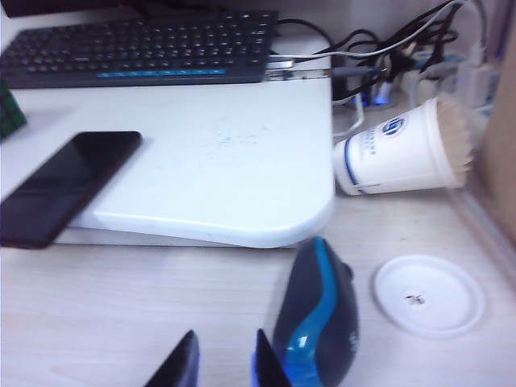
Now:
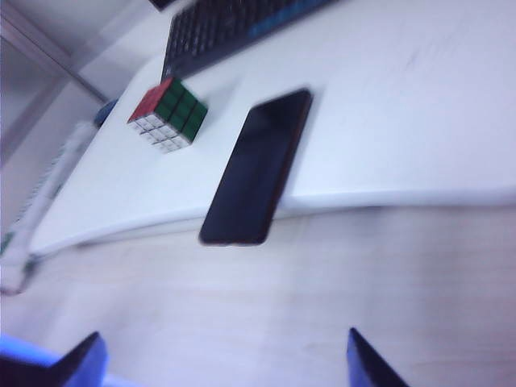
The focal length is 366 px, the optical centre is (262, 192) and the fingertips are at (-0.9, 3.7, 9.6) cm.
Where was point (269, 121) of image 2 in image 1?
[90, 147]
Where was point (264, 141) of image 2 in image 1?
[80, 162]
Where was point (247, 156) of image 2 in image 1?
[58, 170]
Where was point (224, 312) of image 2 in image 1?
out of view
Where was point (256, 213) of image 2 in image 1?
[50, 219]
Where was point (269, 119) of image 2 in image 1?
[91, 145]
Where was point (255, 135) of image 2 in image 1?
[72, 156]
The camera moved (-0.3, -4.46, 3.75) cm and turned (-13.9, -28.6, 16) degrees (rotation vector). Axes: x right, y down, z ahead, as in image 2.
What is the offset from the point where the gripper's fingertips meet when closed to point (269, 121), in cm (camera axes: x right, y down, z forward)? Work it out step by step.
Same point in image 1: (90, 147)
Lens distortion: small
With the camera's turn undone = (90, 147) rotated by (13.9, 28.6, -16) degrees = (262, 84)
Parallax in y = 84 - 121 = -37 px
Pixels from centre = 84 - 192 = -108 px
Depth = (focal length * move down - pixels from centre * move ahead) / parallax = (366 * (-4.46) - (-108) * 3.75) / (-37) = (-1632.36 - (-405)) / (-37) = -1227.36 / (-37) = 33.2 cm
Right of the camera = (x - centre x) * depth / focal length = (269 - 262) * 33.2 / 366 = 0.6 cm
Down from the camera = (y - centre y) * depth / focal length = (121 - 192) * 33.2 / 366 = -6.4 cm
From the fingertips = (right, down, depth) - fingertips = (0.6, -6.4, 33.2) - (-0.9, 3.7, 9.6) = (1.5, -10.1, 23.6) cm
Between the fingers? no
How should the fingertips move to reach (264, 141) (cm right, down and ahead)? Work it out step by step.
Same point in image 1: (80, 162)
Lens distortion: small
With the camera's turn undone = (80, 162) rotated by (13.9, 28.6, -16) degrees = (259, 101)
Parallax in y = 101 - 141 = -40 px
Pixels from centre = 101 - 192 = -91 px
Depth = (focal length * move down - pixels from centre * move ahead) / parallax = (366 * (-4.46) - (-91) * 3.75) / (-40) = (-1632.36 - (-341.25)) / (-40) = -1291.11 / (-40) = 32.3 cm
Right of the camera = (x - centre x) * depth / focal length = (264 - 262) * 32.3 / 366 = 0.2 cm
Down from the camera = (y - centre y) * depth / focal length = (141 - 192) * 32.3 / 366 = -4.5 cm
From the fingertips = (right, down, depth) - fingertips = (0.2, -4.5, 32.3) - (-0.9, 3.7, 9.6) = (1.1, -8.2, 22.7) cm
Between the fingers? no
